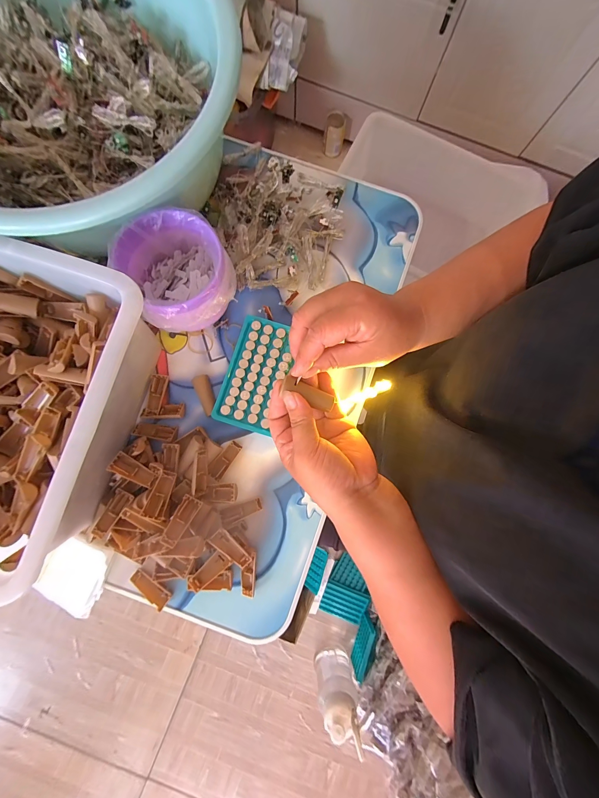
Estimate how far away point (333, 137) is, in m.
0.905
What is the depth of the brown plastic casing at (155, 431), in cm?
34.8
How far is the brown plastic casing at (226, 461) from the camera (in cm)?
34.6
